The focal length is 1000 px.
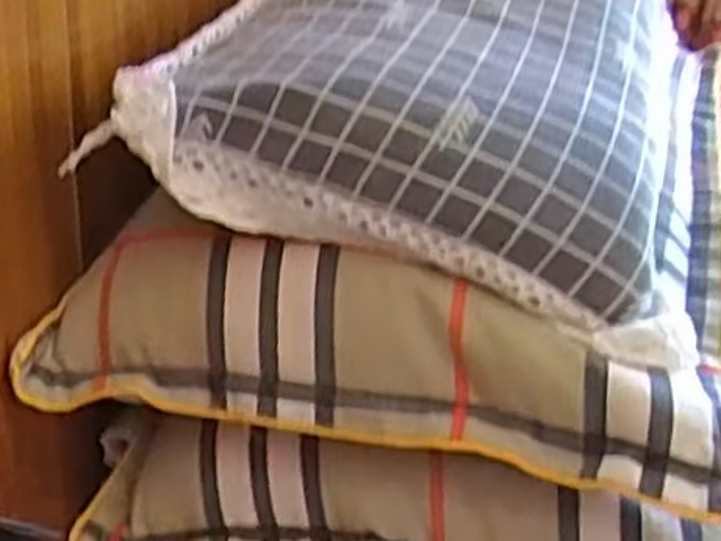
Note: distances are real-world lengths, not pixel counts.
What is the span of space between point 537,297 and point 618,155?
0.089 m

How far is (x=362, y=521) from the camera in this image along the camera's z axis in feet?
1.687

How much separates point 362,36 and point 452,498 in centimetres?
24.3

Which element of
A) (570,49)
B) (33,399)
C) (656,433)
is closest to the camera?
(656,433)

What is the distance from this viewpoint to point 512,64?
52.9 centimetres

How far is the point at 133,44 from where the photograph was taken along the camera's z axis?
56.3 centimetres

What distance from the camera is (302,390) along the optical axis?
49.2cm

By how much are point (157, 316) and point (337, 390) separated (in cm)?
10.6

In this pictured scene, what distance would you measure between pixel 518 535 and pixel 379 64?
0.242 metres

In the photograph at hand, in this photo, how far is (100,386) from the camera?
1.697ft

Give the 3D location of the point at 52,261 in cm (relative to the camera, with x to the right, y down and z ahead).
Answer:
(-16.3, -0.5, 52.8)

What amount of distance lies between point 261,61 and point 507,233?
154 millimetres

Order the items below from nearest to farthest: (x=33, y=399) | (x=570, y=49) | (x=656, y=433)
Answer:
(x=656, y=433)
(x=33, y=399)
(x=570, y=49)

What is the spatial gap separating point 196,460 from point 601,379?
0.223 m

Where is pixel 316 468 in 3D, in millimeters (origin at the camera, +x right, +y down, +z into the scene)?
(-23, 101, 519)

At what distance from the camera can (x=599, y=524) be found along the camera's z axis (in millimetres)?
491

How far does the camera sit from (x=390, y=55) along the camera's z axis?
1.670ft

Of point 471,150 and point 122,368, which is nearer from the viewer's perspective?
point 471,150

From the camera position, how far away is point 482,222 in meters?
0.470

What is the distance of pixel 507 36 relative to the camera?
1.836 feet

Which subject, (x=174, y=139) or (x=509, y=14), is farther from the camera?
(x=509, y=14)

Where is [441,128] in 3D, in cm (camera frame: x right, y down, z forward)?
(3.9, -6.8, 47.7)

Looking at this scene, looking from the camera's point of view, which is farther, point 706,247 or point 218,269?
point 706,247
